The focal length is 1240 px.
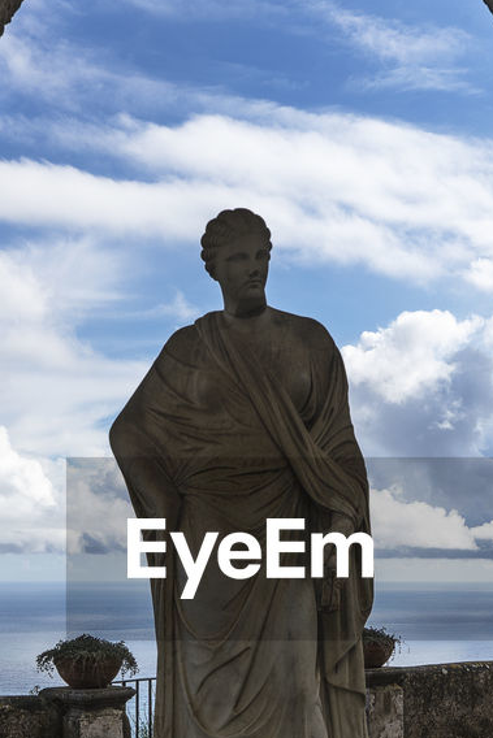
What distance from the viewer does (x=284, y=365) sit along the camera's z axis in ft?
11.0

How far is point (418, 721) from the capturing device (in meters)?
10.4

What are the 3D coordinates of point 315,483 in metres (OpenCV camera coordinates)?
(0.18, 0.31, 3.28)

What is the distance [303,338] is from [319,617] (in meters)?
0.75

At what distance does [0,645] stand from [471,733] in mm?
43881

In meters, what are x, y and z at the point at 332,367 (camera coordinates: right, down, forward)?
(0.23, 0.00, 3.43)

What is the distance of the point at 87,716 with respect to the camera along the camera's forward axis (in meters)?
8.42

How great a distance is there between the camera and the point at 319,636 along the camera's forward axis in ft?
10.6

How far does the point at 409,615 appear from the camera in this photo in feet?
253

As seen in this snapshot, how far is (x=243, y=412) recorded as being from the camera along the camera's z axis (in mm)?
3322

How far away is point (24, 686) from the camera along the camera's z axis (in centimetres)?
2666

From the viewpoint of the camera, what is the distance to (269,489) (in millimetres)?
3305

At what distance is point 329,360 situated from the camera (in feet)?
11.2

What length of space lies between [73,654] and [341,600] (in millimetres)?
5767

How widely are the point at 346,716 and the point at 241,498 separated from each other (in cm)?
64

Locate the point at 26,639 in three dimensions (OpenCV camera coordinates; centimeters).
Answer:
(-932, 1145, 5157)
